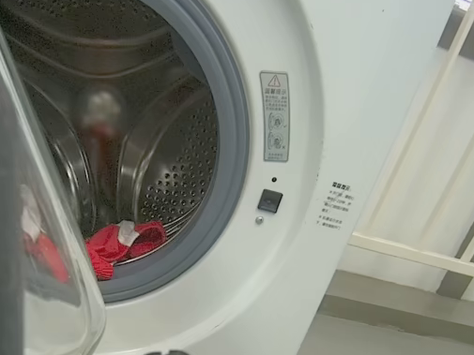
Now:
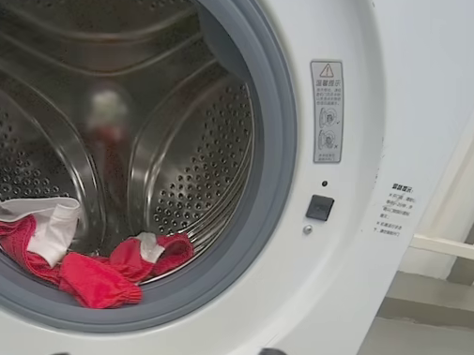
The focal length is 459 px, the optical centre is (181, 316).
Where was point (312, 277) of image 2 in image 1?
[263, 264]
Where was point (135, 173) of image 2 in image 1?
[125, 169]
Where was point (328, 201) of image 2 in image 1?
[277, 196]
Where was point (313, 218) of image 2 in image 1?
[264, 210]
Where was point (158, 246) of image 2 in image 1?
[134, 232]
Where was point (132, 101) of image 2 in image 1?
[125, 102]
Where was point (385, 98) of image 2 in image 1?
[324, 107]
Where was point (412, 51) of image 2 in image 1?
[346, 67]
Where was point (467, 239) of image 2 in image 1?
[457, 253]
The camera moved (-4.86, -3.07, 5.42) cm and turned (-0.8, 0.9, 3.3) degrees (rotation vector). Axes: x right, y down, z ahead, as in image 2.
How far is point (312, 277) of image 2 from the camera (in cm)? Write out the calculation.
Match in image 1: (263, 264)
Lens distortion: small
Without the rotation = (263, 264) rotated by (0.8, -0.9, -3.3) degrees = (252, 253)
Parallax in x = 252 − 312 = -60 px
Pixels from centre = 252 − 181 = 71 px
Depth = (focal length × move right − pixels from centre × move ahead) ÷ parallax = (459 × (-4.86) − 71 × 5.42) ÷ (-60) = (-2230.74 − 384.82) ÷ (-60) = -2615.56 ÷ (-60) = 43.6 cm
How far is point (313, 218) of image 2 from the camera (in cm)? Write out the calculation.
Match in image 1: (264, 210)
Lens distortion: small
Without the rotation = (264, 210) rotated by (0.8, -0.9, -3.3) degrees = (250, 199)
Parallax in x = 250 − 313 = -63 px
Pixels from centre = 250 − 181 = 69 px
Depth = (focal length × move right − pixels from centre × move ahead) ÷ parallax = (459 × (-4.86) − 69 × 5.42) ÷ (-63) = (-2230.74 − 373.98) ÷ (-63) = -2604.72 ÷ (-63) = 41.3 cm
